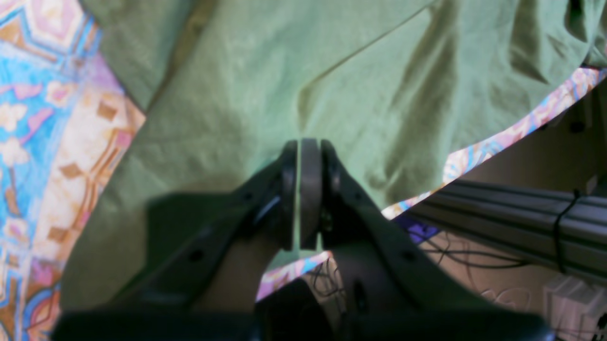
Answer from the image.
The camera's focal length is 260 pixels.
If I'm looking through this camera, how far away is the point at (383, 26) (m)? 0.182 metres or so.
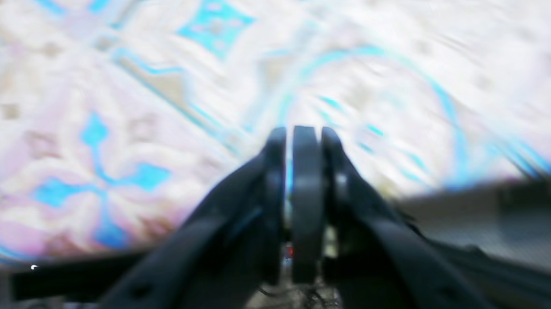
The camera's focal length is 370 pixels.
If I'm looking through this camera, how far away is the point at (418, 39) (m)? 0.176 metres or so.
